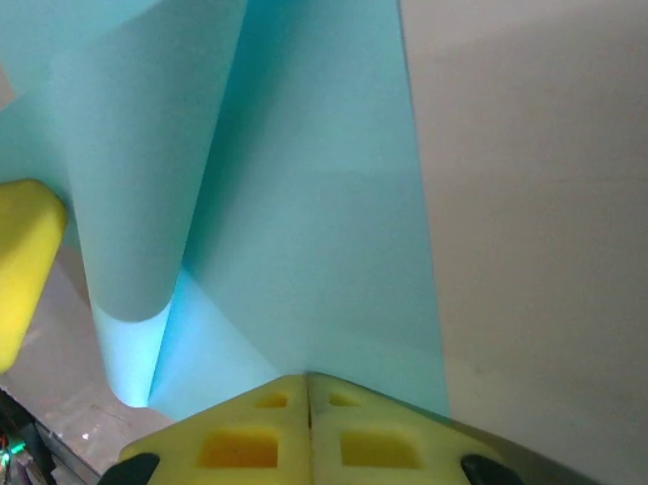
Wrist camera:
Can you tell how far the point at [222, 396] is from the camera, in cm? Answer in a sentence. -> In this image, the depth of the point at [222, 396] is roughly 12.1 cm.
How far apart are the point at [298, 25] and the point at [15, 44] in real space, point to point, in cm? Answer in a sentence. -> The vector from the point at [298, 25] to the point at [15, 44] has a length of 8.5 cm.
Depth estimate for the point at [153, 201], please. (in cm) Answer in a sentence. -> The range from the camera to the point at [153, 201] is 7.3 cm.
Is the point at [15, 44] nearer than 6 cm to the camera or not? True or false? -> false
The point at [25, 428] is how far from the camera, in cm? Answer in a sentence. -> The point at [25, 428] is at a depth of 34.1 cm.
